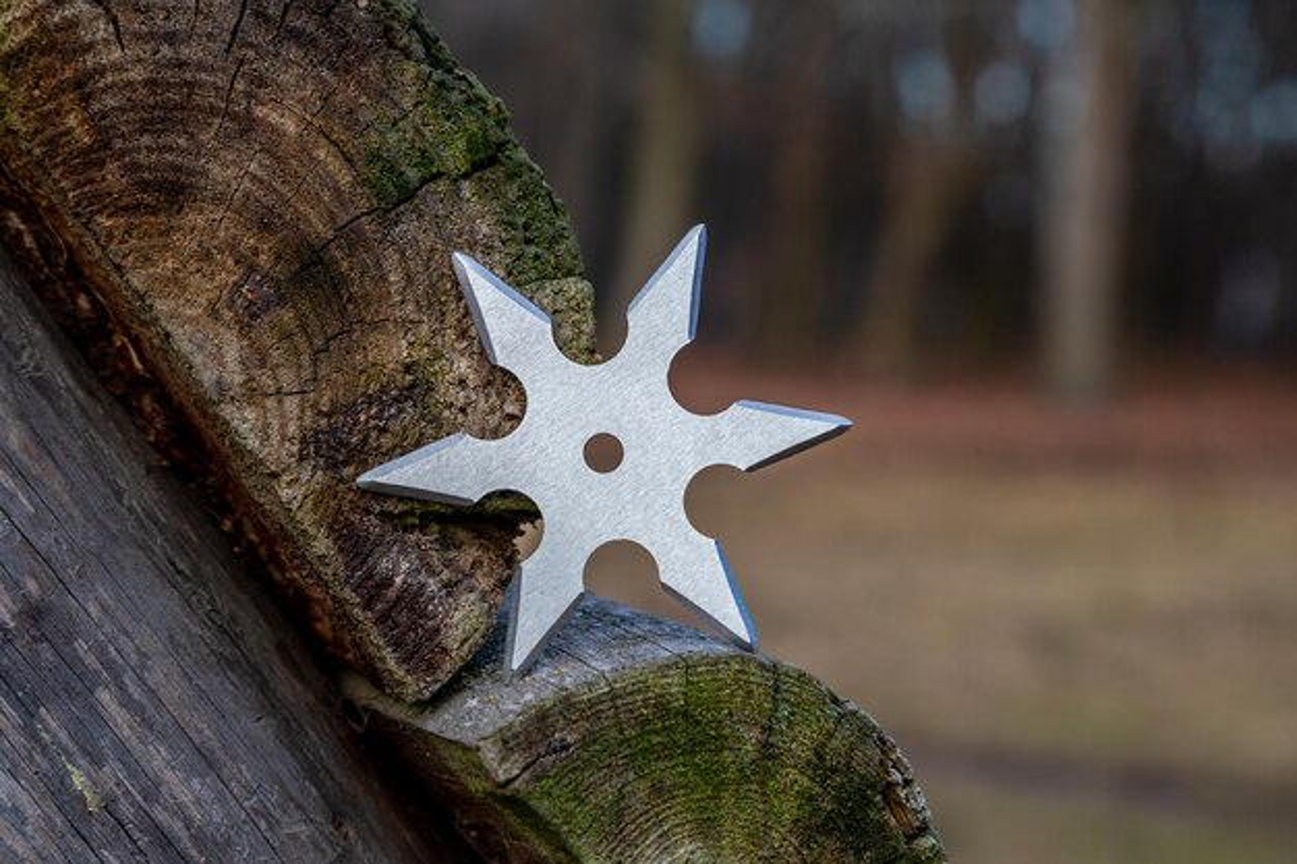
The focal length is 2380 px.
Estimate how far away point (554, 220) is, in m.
0.476
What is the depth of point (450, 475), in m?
0.472
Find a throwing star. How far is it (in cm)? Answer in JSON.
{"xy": [620, 417], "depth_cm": 47.9}
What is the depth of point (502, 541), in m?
0.478
